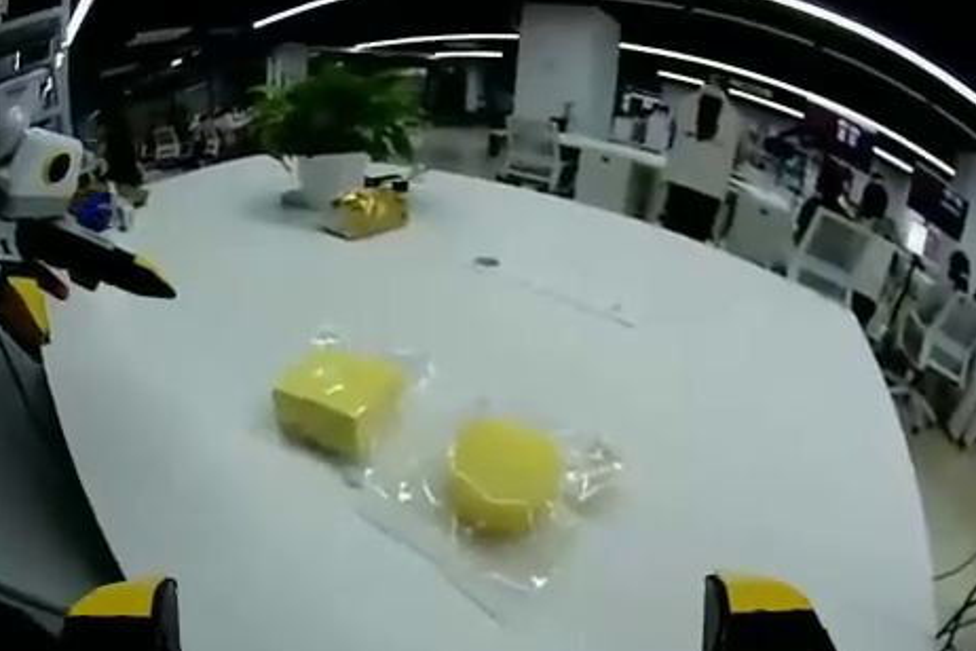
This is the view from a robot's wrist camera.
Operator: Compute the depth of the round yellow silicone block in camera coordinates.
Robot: The round yellow silicone block is at a depth of 28 centimetres.
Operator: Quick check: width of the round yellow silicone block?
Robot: The span of the round yellow silicone block from edge to edge is 7 centimetres.
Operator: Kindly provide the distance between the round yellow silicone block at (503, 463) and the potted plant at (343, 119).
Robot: Measured point to point, the round yellow silicone block at (503, 463) and the potted plant at (343, 119) are 76 centimetres apart.
